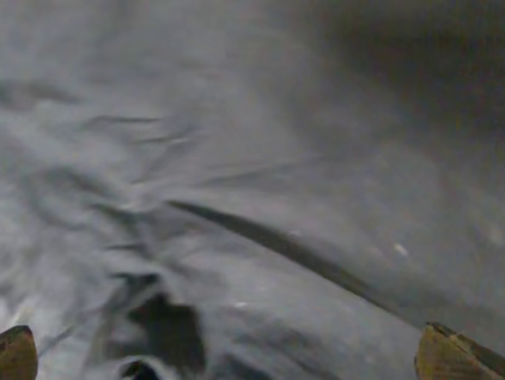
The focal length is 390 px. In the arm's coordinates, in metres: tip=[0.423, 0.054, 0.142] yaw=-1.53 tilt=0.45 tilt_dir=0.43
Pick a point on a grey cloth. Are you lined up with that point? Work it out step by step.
Grey cloth: at (219, 186)
Going straight down, the gripper lands at: (267, 266)
Error right in the picture ≈ -0.031 m
Error up in the picture ≈ 0.050 m
Picture right, in the arm's axes = (cos(yaw), sin(yaw)) = (cos(-1.53), sin(-1.53)) = (0.041, -0.999)
Picture up, in the arm's axes = (-sin(yaw), cos(yaw)) = (0.999, 0.041)
Move = error right × picture right + error up × picture up = -0.031 × (0.041, -0.999) + 0.050 × (0.999, 0.041) = (0.049, 0.033) m
Target = tip + move = (0.423, 0.054) + (0.049, 0.033) = (0.472, 0.087) m
Length of the move = √(0.049² + 0.033²) = 0.059 m
Lined up (within 0.02 m)? 0.059 ≥ 0.02, so no
